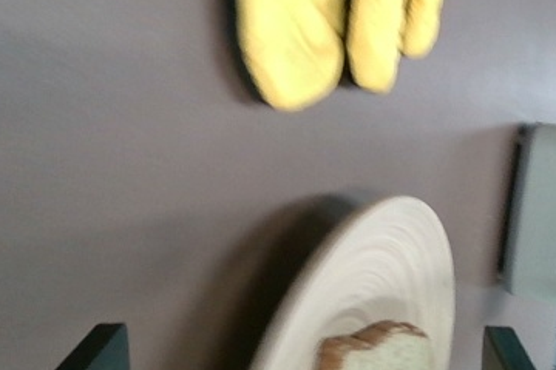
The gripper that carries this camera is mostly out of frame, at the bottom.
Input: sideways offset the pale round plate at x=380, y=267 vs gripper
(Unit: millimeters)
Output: Right 36 mm
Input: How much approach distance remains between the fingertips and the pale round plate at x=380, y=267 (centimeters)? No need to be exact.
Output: Around 25 cm
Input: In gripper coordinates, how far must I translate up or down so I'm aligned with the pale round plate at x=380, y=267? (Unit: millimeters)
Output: Down 54 mm
